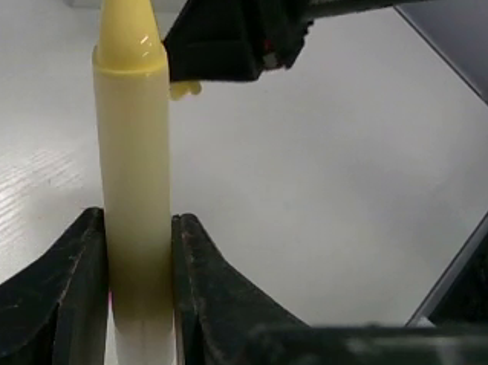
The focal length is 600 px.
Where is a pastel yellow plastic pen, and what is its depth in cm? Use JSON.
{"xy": [127, 57], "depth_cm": 11.4}
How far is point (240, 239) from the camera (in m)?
0.49
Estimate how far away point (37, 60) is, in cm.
49.6
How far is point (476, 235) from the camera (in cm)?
59.9
